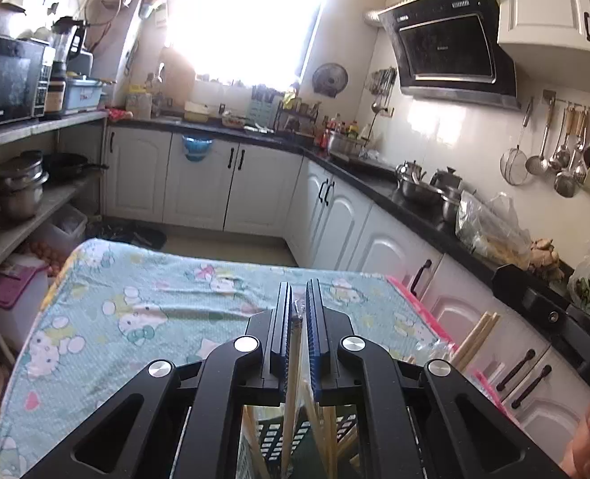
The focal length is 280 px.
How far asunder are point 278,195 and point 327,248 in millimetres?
605

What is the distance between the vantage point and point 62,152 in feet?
3.829

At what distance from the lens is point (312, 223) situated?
1.498 m

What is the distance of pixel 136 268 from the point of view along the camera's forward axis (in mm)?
472

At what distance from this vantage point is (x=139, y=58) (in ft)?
4.851

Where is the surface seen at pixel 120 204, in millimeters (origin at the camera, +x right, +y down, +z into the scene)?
(-1095, -209, 1477)

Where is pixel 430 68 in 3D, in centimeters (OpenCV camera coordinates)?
(76.1, -94.8, 118.5)

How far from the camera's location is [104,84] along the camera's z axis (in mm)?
1062

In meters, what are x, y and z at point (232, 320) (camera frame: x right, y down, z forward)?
(-0.105, 0.136, 0.441)

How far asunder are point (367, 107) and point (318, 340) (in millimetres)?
2262

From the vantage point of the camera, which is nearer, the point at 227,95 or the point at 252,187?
the point at 252,187

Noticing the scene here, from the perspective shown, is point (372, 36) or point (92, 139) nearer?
point (92, 139)

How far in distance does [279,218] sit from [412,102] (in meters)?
1.188

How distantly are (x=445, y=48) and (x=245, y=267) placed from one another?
139.1 cm

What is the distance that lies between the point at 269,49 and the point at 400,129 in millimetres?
1220

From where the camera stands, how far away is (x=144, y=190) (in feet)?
4.881

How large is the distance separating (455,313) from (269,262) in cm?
123.0

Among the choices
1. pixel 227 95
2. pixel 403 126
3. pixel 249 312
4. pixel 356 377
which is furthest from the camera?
pixel 227 95

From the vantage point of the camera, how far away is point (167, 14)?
1.376m

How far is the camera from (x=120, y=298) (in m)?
0.394

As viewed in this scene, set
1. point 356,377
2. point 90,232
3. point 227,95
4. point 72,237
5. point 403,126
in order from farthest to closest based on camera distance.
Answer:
1. point 227,95
2. point 403,126
3. point 90,232
4. point 72,237
5. point 356,377

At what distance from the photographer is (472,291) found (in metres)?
0.553
